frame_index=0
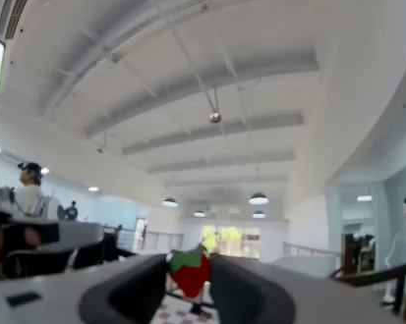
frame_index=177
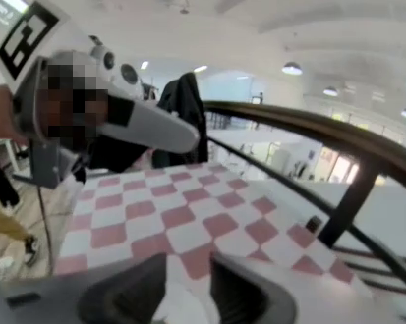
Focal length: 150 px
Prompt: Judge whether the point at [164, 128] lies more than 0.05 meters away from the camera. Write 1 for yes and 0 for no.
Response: 1

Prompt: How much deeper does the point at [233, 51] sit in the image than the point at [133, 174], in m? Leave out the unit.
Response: 3.62

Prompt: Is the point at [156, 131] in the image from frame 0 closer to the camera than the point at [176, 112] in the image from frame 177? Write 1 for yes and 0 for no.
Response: 0

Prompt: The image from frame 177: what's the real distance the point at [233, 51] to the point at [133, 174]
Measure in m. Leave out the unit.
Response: 5.21

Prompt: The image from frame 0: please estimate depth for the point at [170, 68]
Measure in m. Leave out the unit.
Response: 2.36

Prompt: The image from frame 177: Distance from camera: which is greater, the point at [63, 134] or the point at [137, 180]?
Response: point at [137, 180]

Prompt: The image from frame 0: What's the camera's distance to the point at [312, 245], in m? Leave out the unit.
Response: 3.03

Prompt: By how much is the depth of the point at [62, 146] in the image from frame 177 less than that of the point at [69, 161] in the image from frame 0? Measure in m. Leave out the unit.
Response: 3.32

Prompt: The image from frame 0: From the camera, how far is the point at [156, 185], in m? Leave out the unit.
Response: 6.47

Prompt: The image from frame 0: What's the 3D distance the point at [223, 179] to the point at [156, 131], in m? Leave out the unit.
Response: 3.48

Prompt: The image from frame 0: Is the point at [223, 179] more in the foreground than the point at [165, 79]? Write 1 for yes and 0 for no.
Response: 0

